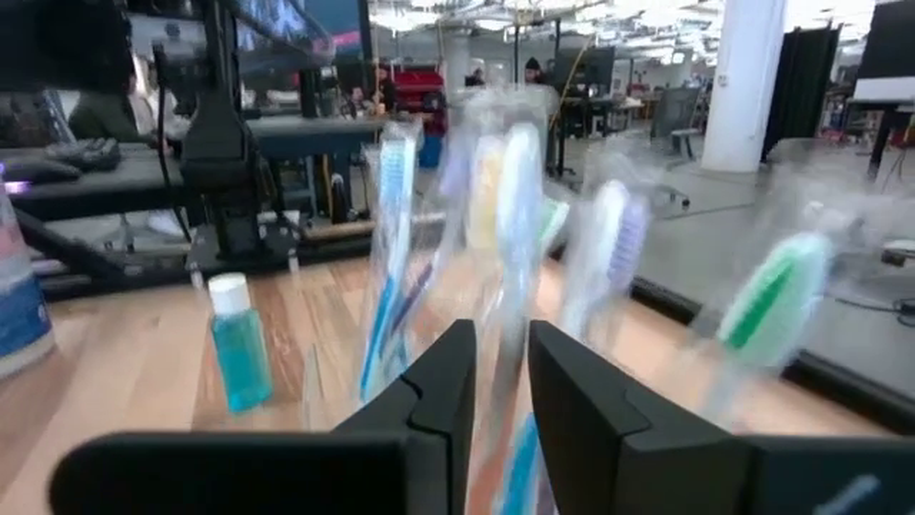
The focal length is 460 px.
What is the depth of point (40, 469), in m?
0.270
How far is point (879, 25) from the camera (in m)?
2.822
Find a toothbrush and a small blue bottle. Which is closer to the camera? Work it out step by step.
Toothbrush: at (761, 328), depth: about 9.4 cm
Small blue bottle: at (236, 328), depth: about 30.2 cm
Compare the depths: 9.4 < 30.2
Closer to the camera: toothbrush
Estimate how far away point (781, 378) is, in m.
0.345
